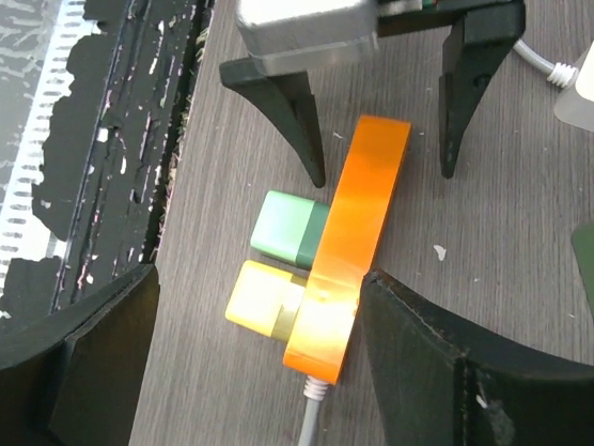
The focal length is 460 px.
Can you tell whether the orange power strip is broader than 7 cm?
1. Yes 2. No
2
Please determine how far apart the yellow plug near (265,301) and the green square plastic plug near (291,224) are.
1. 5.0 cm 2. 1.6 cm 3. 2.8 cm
1
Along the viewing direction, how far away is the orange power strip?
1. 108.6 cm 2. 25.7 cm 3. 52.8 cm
2
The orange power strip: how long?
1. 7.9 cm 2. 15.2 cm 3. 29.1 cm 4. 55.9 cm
2
